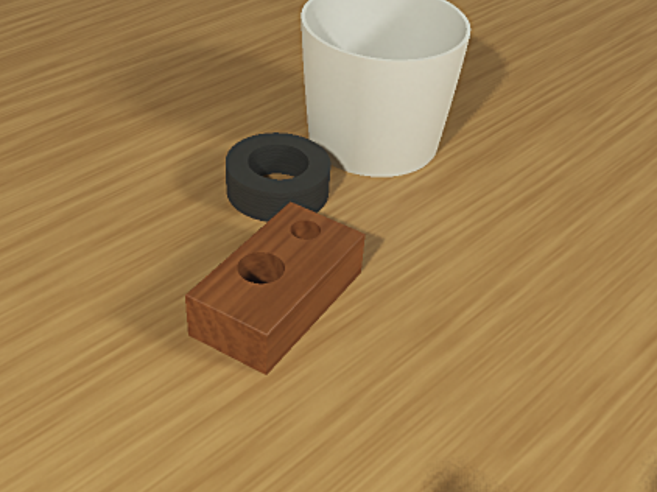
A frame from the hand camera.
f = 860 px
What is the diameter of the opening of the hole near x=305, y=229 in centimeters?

1.4cm

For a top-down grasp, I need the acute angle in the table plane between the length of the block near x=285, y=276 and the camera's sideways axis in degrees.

58 deg

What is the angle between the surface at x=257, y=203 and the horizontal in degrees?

90 deg

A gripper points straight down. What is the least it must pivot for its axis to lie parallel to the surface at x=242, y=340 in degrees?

0 deg

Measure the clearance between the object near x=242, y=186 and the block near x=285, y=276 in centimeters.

1.5cm

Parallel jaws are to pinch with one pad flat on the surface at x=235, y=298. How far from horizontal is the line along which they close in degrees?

90 deg

